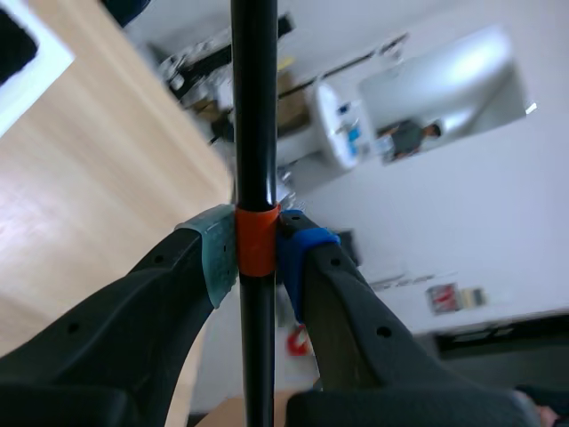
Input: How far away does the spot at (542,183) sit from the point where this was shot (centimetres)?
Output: 222.0 cm
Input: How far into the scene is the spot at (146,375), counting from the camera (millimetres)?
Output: 71 mm
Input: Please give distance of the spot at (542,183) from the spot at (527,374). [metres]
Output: 1.352 m
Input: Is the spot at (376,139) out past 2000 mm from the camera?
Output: Yes
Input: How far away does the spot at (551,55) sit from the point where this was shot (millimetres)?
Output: 2160 mm
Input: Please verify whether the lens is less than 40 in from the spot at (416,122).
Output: No
